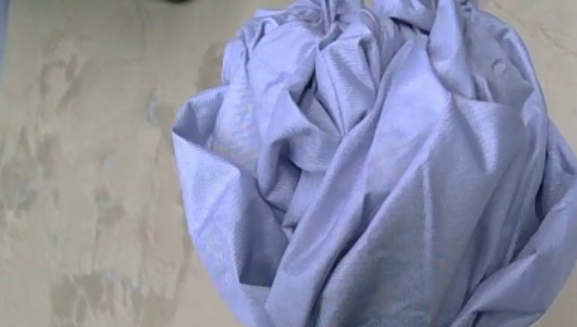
Prompt: From the camera's point of view, is pixel (x=547, y=217) more than 6cm away?
A) No B) Yes
Response: B

Prompt: Give me the range from the camera to pixel (x=45, y=139).
A) 107cm B) 49cm
Response: B

Prompt: How far off is pixel (x=38, y=11) from pixel (x=547, y=217)?
A) 47cm B) 82cm C) 27cm D) 15cm
Response: A

Prompt: Is pixel (x=307, y=55) set back farther from the camera than pixel (x=38, y=11)?
A) Yes B) No
Response: B

Prompt: what depth is pixel (x=114, y=282) at
A) 45cm B) 30cm
Response: A

Prompt: For my depth test, please say which of pixel (x=196, y=85) and pixel (x=292, y=314) is the farther object.
A) pixel (x=292, y=314) B) pixel (x=196, y=85)
Response: B

